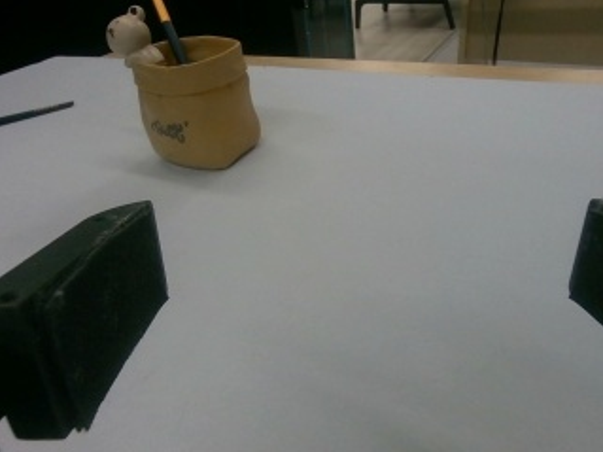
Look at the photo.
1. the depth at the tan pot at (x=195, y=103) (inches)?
Approximately 10.6 in.
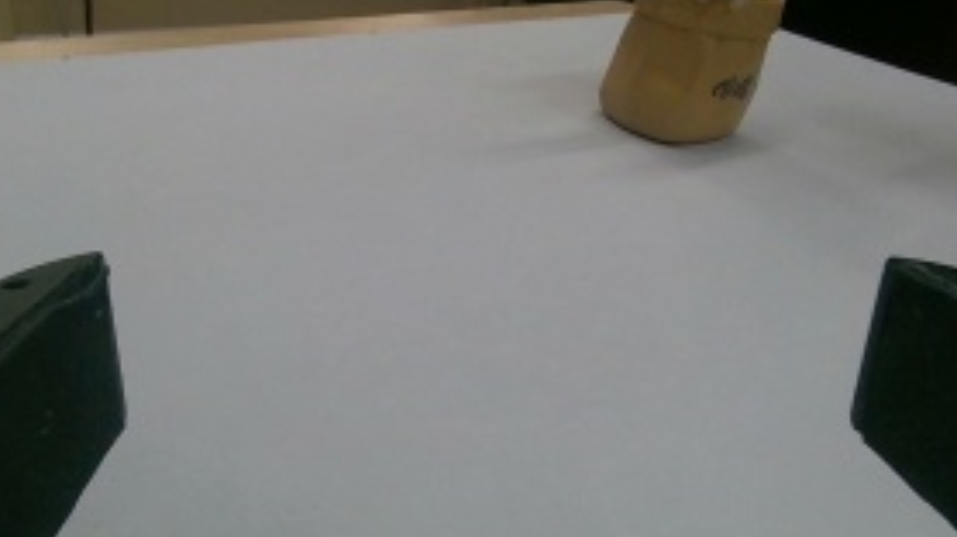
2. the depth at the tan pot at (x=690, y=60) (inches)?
Approximately 14.9 in.
